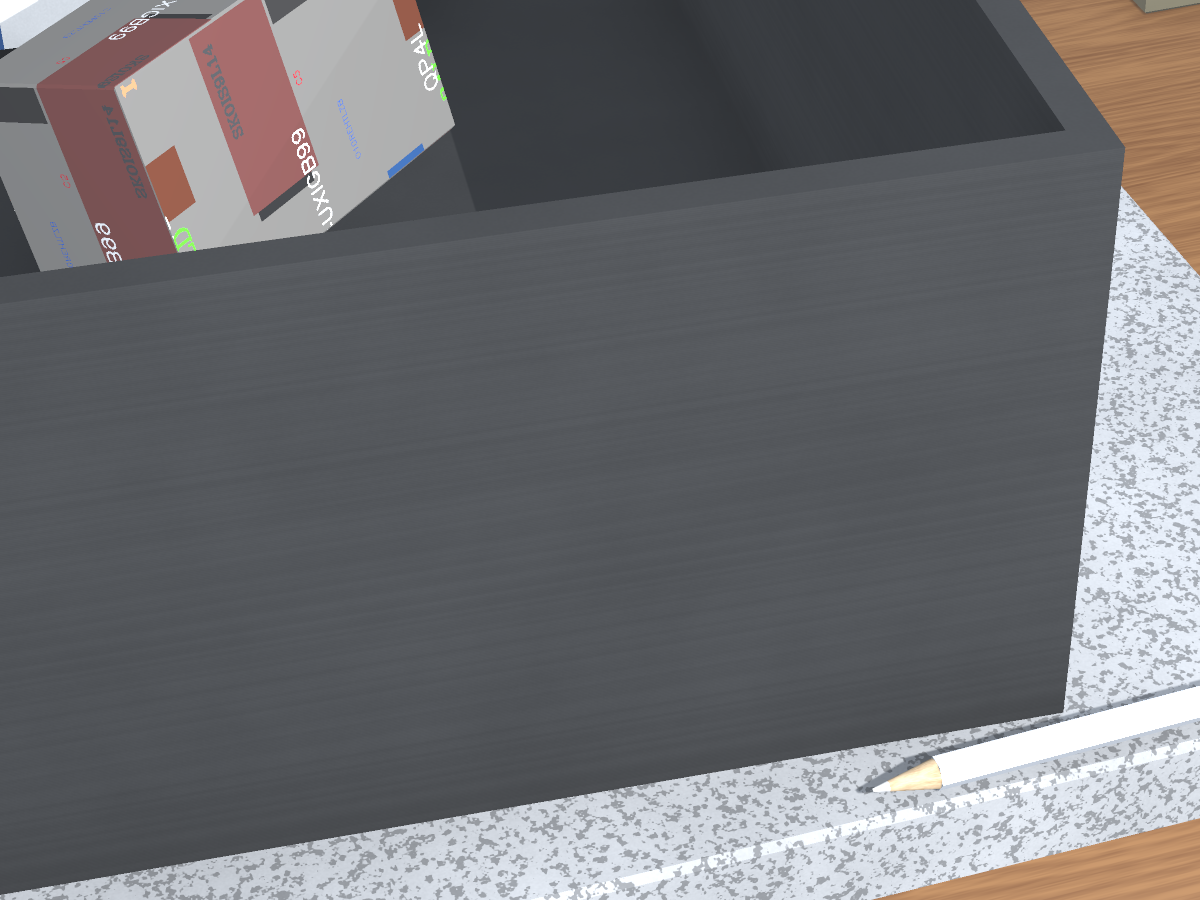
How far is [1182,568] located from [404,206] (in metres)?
0.297

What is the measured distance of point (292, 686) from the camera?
605 mm

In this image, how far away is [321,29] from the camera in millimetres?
759

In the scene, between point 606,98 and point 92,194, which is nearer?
point 92,194

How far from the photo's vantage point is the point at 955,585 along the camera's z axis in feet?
2.066

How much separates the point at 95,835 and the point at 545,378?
0.539ft

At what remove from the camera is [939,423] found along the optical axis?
597 millimetres

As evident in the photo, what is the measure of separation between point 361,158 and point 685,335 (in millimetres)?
240

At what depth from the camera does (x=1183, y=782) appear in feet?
2.171

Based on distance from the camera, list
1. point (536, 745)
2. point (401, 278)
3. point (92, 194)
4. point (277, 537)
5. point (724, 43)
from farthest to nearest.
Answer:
point (724, 43) > point (92, 194) > point (536, 745) > point (277, 537) > point (401, 278)

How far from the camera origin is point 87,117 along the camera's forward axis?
0.710m

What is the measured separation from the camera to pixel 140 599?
1.903ft

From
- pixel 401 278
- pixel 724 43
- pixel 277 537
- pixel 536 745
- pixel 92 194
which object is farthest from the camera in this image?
pixel 724 43

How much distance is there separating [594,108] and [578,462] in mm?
350

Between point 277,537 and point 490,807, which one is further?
point 490,807

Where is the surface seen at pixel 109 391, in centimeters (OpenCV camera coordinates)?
(-10.4, -1.2, 54.5)

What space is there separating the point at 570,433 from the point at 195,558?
0.089m

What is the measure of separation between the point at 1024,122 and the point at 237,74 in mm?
247

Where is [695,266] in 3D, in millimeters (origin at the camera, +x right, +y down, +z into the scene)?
(21, -40, 556)

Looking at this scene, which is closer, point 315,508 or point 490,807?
point 315,508

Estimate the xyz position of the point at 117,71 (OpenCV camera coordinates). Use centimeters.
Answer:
(-13.3, -10.4, 70.7)

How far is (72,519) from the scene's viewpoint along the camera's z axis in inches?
22.16

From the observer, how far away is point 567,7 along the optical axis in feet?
3.180
